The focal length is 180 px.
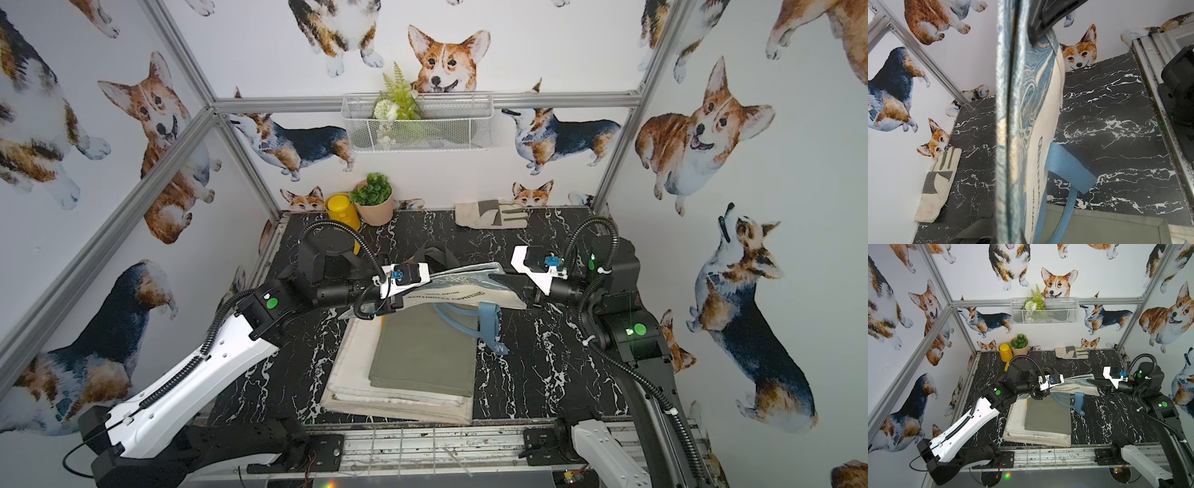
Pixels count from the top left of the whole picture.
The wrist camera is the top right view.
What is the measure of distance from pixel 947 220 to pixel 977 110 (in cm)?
42.8

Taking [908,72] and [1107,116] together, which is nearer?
[1107,116]

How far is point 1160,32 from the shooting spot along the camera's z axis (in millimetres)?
635

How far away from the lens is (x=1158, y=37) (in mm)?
625

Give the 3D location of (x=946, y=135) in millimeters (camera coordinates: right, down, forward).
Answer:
(-373, 58, 757)

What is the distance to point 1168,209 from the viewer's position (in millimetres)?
366

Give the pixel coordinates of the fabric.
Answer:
[1036, 115]

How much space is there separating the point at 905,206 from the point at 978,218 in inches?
11.06

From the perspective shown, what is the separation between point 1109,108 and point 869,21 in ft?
2.620

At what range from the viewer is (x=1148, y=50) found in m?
0.610

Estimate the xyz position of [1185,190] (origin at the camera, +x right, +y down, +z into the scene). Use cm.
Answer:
(29.3, 12.6, 38.5)

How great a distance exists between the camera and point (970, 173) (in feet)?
1.946

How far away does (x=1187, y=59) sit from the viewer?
1.169ft

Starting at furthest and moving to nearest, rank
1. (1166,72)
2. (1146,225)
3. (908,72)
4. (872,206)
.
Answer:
(908,72) → (872,206) → (1166,72) → (1146,225)

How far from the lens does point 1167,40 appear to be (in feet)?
1.979

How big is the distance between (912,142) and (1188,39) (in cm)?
90.5

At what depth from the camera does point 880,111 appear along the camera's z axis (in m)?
0.539

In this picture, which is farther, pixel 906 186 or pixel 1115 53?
pixel 1115 53
